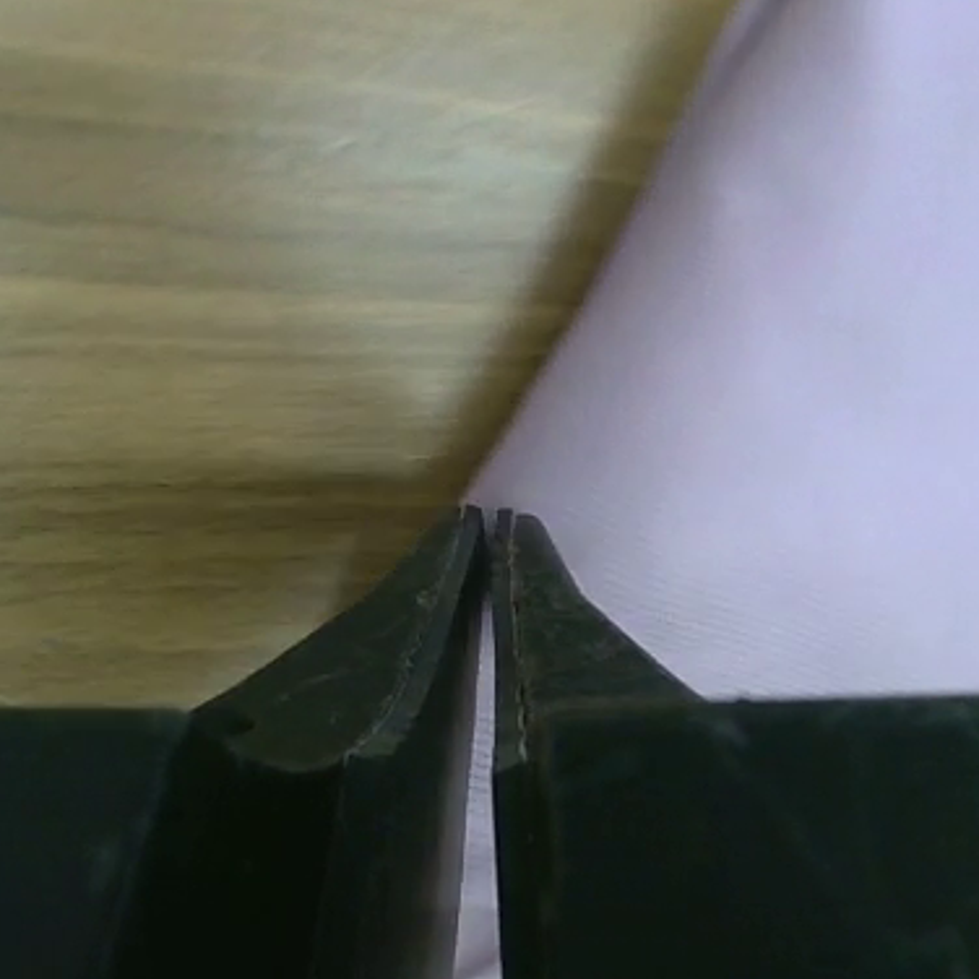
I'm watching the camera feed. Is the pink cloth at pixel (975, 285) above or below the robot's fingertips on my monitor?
above
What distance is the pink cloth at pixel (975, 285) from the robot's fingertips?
10.4 centimeters
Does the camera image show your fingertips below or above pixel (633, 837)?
above
